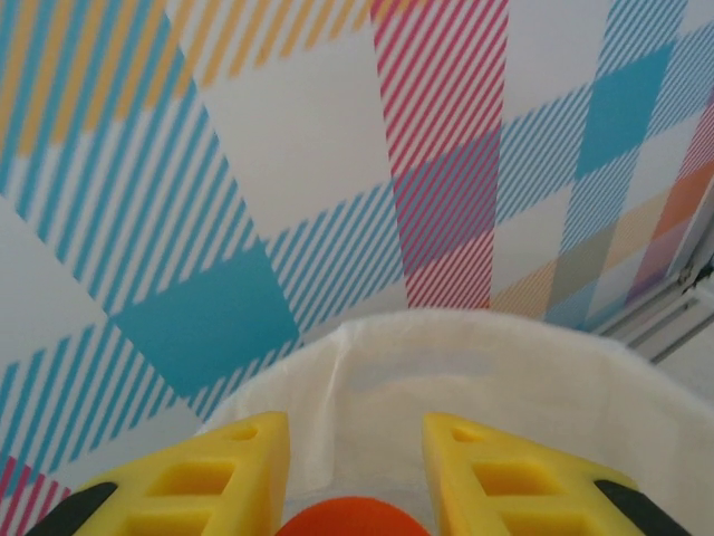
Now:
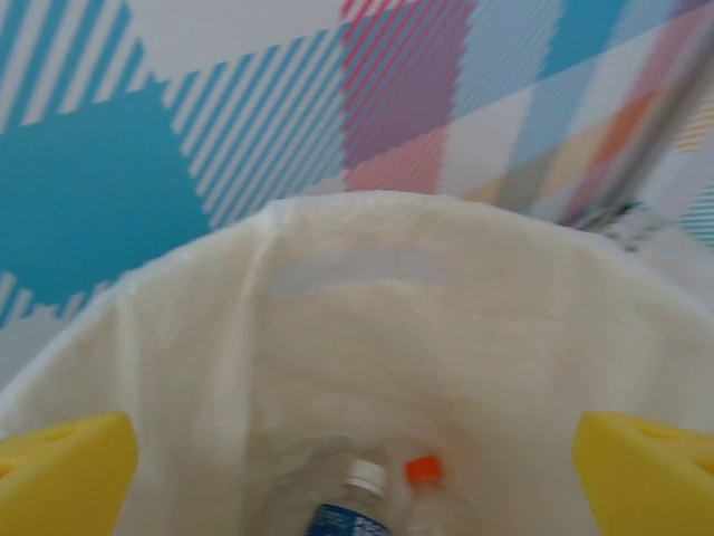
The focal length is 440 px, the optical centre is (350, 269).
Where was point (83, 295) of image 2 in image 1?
[207, 389]
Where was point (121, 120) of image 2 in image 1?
[237, 268]
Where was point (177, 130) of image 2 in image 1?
[275, 268]
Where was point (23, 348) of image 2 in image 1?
[166, 430]
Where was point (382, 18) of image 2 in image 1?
[423, 167]
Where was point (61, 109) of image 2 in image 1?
[201, 269]
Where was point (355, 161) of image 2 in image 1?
[413, 268]
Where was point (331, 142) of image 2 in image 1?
[392, 257]
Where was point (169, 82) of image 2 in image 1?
[269, 239]
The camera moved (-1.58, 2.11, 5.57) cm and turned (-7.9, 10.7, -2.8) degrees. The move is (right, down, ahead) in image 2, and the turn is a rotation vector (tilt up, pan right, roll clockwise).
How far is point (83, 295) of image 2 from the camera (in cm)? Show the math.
Match in image 1: (207, 389)
Lens distortion: small
Corrected for the turn = (207, 389) rotated by (7.9, -10.7, 2.8) degrees = (110, 323)
Parallax in y = 323 - 295 = 28 px
Pixels from centre = 323 - 269 = 54 px
Depth = (focal length * move down - pixels from centre * move ahead) / parallax = (440 * 2.11 - 54 * 5.57) / 28 = (928.4 - 300.78) / 28 = 627.62 / 28 = 22.4 cm
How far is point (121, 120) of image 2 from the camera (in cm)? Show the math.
Match in image 1: (237, 268)
Lens distortion: small
Corrected for the turn = (237, 268) rotated by (7.9, -10.7, 2.8) degrees = (144, 196)
Parallax in y = 196 - 120 = 76 px
Pixels from centre = 196 - 269 = -73 px
Depth = (focal length * move down - pixels from centre * move ahead) / parallax = (440 * 2.11 - (-73) * 5.57) / 76 = (928.4 - (-406.61)) / 76 = 1335.01 / 76 = 17.6 cm
